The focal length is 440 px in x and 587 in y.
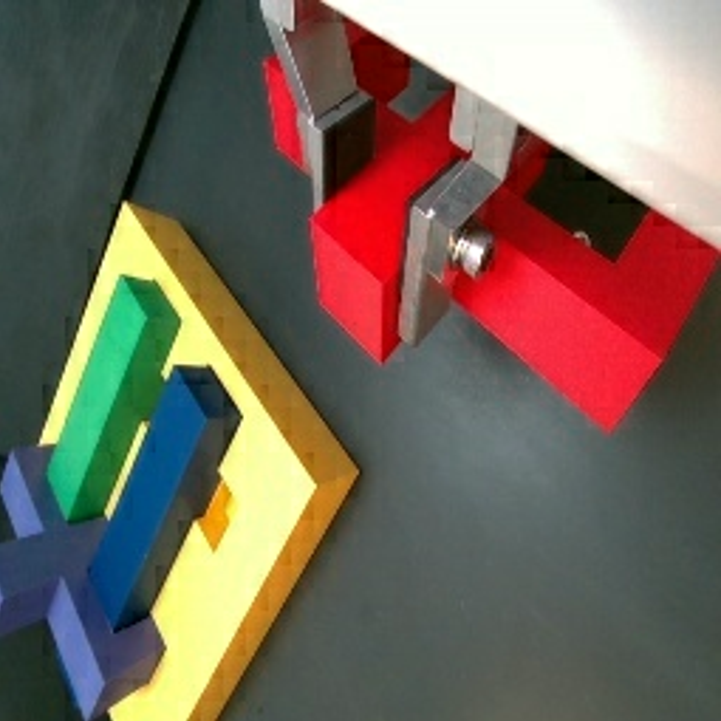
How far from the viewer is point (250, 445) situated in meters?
0.266

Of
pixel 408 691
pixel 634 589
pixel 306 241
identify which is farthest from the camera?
pixel 306 241

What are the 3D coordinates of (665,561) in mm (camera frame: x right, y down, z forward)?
(146, 72, 212)

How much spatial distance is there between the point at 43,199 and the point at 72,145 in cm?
4.7

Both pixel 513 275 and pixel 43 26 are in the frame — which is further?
pixel 43 26

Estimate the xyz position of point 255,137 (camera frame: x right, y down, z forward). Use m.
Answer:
(-0.082, -0.131, 0.343)

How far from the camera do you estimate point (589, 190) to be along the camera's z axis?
0.226 m

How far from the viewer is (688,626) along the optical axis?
207mm

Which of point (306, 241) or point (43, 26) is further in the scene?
point (43, 26)

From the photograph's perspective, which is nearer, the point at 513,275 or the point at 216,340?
the point at 513,275

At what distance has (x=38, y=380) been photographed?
44.8cm

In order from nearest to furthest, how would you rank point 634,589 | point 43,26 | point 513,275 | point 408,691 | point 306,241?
point 513,275, point 634,589, point 408,691, point 306,241, point 43,26

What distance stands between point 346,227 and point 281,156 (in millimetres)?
210

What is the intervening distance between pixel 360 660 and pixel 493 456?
0.442ft

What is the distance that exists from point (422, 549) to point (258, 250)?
20.1cm

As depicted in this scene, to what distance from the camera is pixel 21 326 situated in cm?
42.8

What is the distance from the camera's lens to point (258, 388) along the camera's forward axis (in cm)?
27.4

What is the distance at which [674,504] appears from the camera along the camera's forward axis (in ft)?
0.693

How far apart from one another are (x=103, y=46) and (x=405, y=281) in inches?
14.77

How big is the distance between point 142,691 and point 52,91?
372mm

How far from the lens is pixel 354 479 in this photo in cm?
29.2

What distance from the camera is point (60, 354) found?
1.463 ft

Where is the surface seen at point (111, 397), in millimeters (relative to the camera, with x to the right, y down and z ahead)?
(-166, 18, 289)
